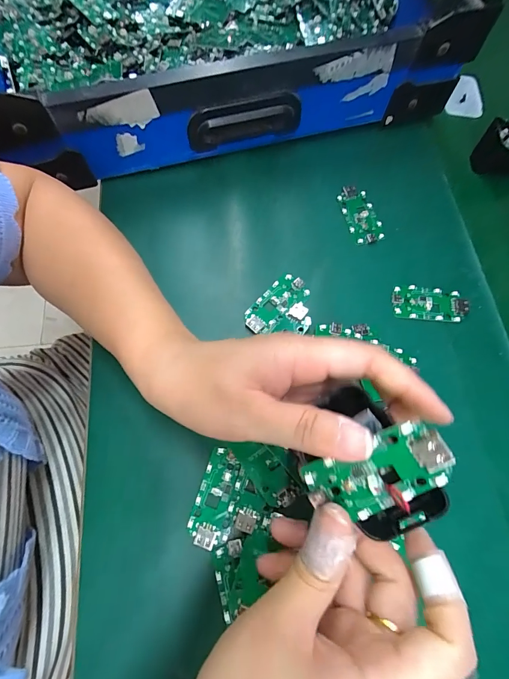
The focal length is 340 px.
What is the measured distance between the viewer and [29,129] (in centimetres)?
26.2

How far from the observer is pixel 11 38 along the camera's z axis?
33.7cm

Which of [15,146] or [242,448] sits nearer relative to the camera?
[242,448]

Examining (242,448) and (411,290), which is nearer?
(242,448)

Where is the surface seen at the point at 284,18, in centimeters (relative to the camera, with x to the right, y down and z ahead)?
(3.4, -36.3, 38.7)

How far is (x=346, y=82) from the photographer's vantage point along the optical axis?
310 mm

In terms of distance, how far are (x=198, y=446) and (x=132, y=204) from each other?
240 mm

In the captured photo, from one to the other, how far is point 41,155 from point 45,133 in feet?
0.073

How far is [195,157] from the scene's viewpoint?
0.333m

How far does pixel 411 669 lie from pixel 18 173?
13.69 inches

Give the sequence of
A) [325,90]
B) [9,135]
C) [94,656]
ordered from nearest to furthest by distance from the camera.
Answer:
1. [94,656]
2. [9,135]
3. [325,90]

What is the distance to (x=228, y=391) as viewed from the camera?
0.486 feet

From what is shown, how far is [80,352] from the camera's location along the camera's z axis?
0.450 metres

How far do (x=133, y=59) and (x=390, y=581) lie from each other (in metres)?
0.459

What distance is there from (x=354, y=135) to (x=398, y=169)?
0.194ft

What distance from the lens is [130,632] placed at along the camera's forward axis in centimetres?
21.4

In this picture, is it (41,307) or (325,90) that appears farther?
(41,307)

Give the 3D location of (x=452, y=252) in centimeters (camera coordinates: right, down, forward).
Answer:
(18.3, -8.0, 31.6)

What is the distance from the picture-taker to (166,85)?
26.3cm

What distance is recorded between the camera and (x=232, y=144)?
330 millimetres

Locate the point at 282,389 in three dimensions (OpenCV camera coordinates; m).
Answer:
(0.013, 0.023, 0.159)

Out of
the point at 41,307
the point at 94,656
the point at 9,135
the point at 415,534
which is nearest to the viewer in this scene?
the point at 415,534
